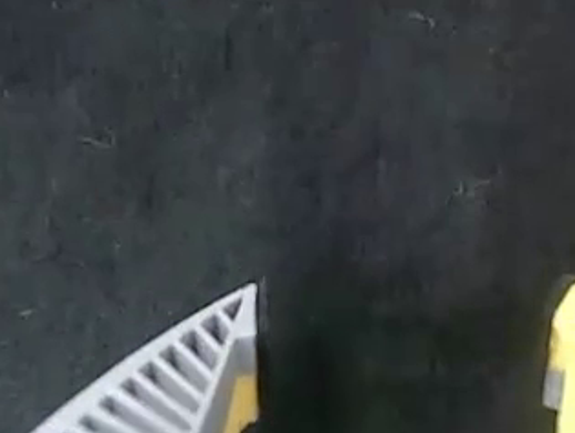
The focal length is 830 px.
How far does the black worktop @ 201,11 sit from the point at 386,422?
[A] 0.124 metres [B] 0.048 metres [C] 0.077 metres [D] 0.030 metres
C
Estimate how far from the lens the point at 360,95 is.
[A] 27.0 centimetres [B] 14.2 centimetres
B
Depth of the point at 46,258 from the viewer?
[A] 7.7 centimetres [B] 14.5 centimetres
B
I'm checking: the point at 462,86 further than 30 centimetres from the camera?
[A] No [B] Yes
A
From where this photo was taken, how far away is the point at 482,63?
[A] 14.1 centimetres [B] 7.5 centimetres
A
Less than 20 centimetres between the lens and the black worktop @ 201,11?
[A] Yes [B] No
A
